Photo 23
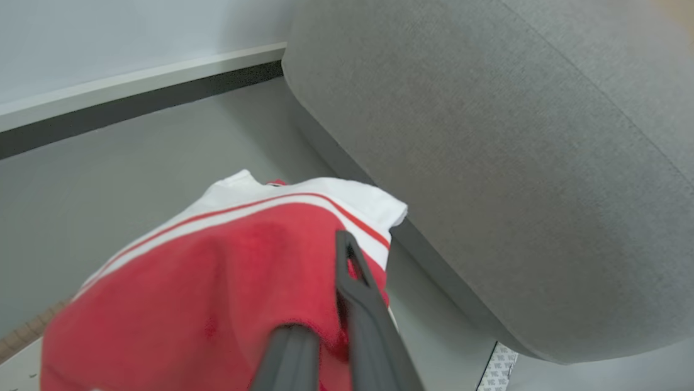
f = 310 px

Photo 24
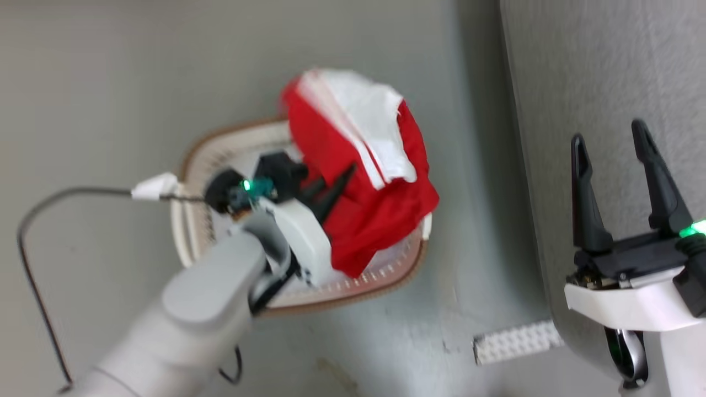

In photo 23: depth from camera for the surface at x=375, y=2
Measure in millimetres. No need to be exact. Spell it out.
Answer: Three hundred nineteen millimetres.
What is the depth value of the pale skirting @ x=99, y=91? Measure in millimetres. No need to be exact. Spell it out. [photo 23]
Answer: Three hundred fifty-nine millimetres.
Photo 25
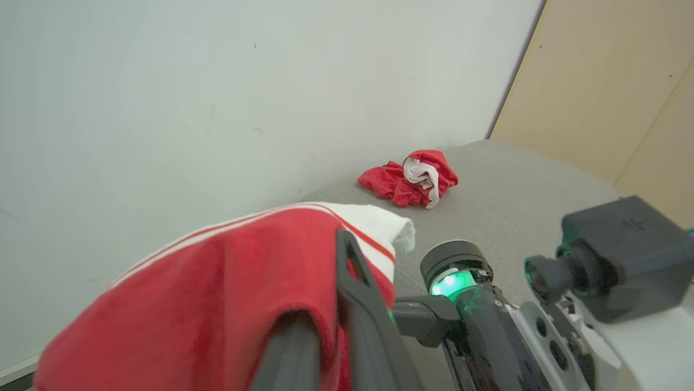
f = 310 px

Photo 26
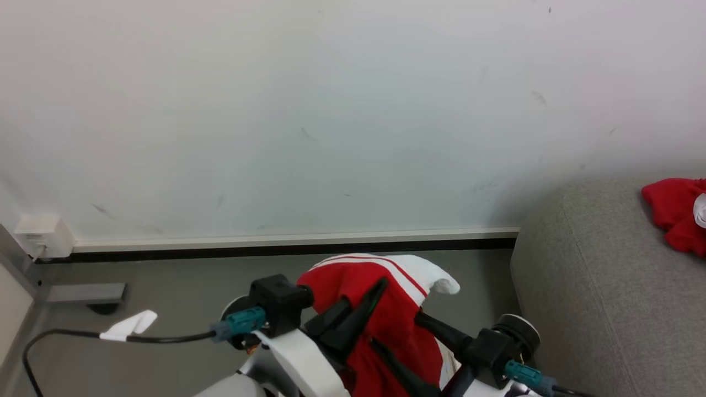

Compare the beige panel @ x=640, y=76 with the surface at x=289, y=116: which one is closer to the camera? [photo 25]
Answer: The surface at x=289, y=116.
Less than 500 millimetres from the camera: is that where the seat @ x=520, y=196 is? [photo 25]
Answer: No.
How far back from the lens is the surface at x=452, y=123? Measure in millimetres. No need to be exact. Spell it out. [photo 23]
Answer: Three hundred fourteen millimetres.
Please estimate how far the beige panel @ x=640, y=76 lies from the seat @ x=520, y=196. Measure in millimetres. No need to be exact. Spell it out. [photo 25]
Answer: One thousand eighty millimetres.
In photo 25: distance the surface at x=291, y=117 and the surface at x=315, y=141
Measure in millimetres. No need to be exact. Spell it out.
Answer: One hundred thirteen millimetres.
